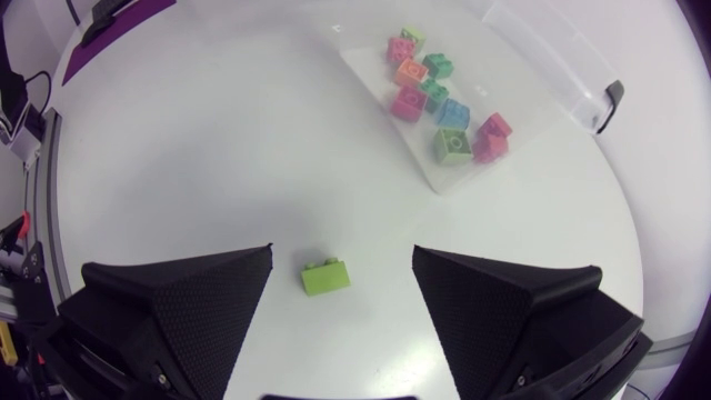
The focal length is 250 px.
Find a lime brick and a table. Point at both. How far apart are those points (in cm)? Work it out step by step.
Lime brick: pixel (326, 275), depth ~ 16.8 cm
Table: pixel (200, 145), depth ~ 23.0 cm
Offset in the image plane ~ 17.3 cm
Depth offset = 23.0 - 16.8 = 6.2 cm
Straight-line distance = sqrt(offset in the image plane**2 + depth offset**2) = sqrt(17.3**2 + 6.2**2) = 18.4 cm
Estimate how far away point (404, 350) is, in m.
0.18
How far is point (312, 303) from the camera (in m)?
0.19
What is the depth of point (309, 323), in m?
0.18
